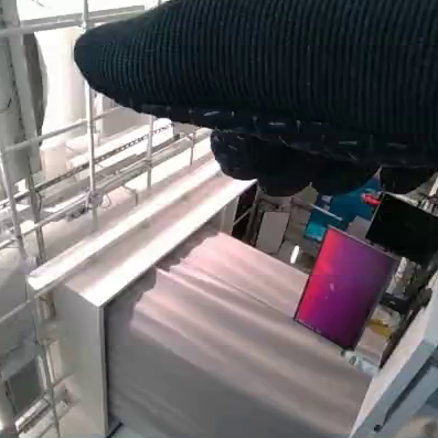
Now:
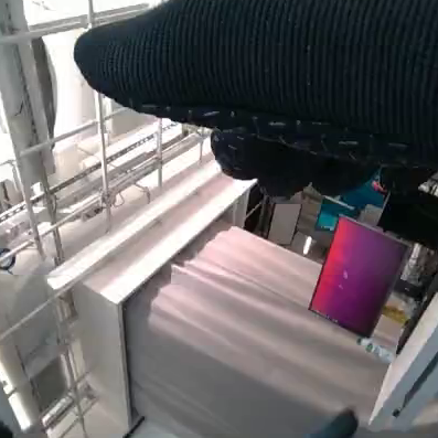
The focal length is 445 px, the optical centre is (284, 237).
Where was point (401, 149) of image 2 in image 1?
on the gripper
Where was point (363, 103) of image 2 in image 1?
on the gripper
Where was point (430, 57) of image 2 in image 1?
on the gripper
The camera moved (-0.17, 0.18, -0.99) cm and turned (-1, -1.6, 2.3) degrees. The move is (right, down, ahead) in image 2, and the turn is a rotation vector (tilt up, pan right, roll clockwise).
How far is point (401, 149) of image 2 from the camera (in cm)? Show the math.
Same point in image 1: it moves with the camera, so can't triangulate
Depth ≈ 7.1 cm
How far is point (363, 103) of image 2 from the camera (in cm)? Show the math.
Same point in image 1: it moves with the camera, so can't triangulate
Depth ≈ 6.8 cm
